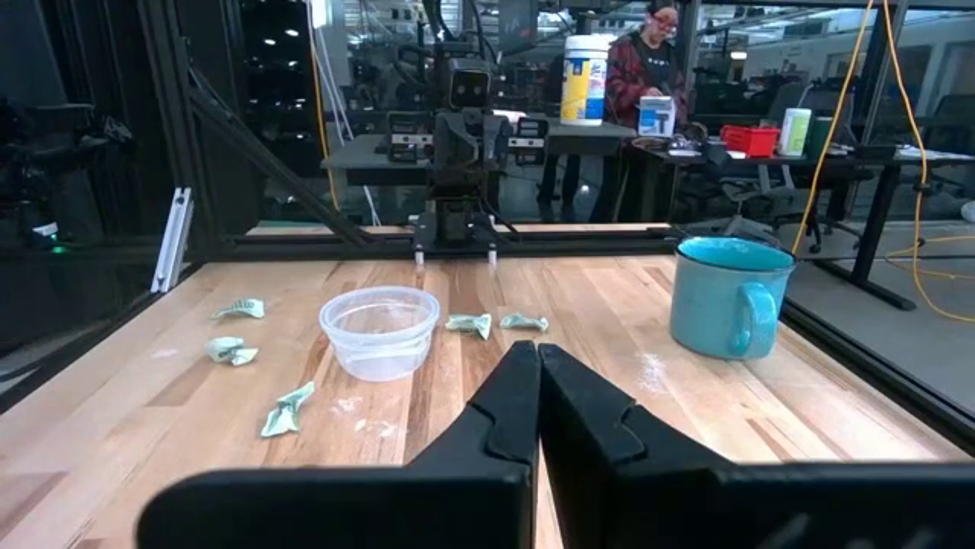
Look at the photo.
distance from fingertips to the container at pixel x=377, y=321 ... 41.4 cm.
the teal mug forward distance from tips along the tool axis ... 31.2 cm.
the teal mug lateral offset from the gripper axis ... Right: 21.2 cm.
